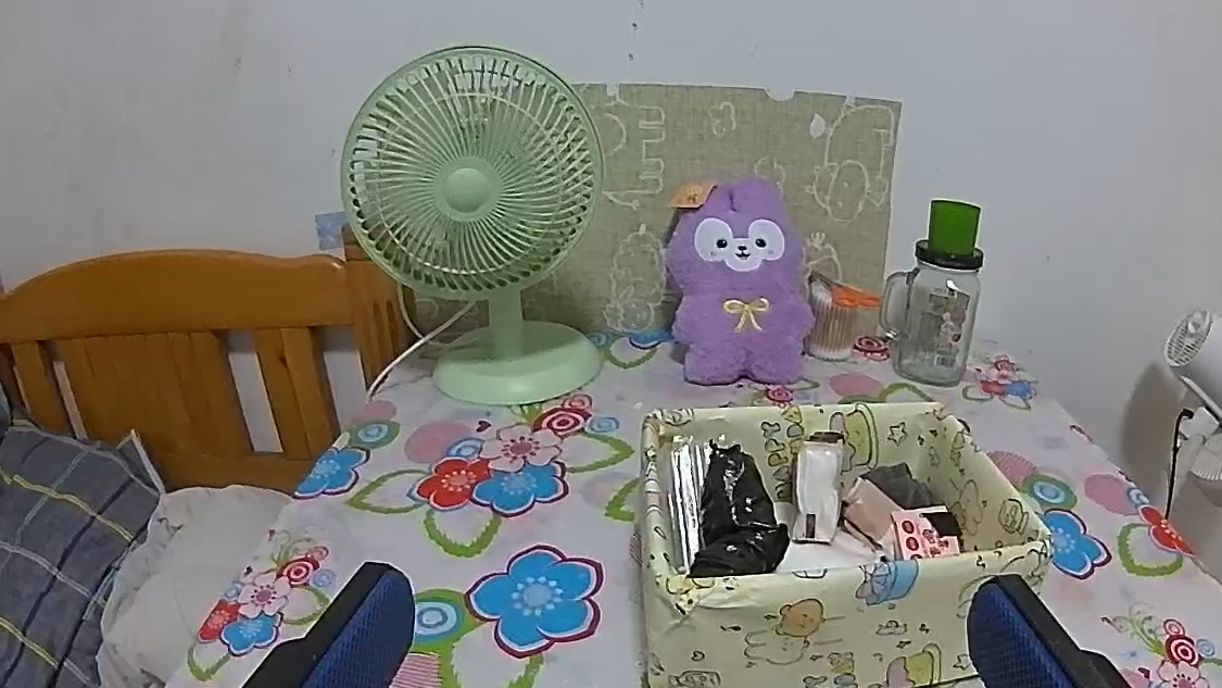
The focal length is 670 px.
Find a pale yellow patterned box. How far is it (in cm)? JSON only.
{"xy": [833, 630], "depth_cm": 28.4}
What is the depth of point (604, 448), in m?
0.55
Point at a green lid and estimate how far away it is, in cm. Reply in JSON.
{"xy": [954, 227], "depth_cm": 60.8}
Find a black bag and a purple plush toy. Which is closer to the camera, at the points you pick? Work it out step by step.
Black bag: pixel (735, 516), depth ~ 32.9 cm
Purple plush toy: pixel (741, 285), depth ~ 64.1 cm
Depths: 32.9 < 64.1
Closer: black bag
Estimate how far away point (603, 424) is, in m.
0.58
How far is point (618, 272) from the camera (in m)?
0.75
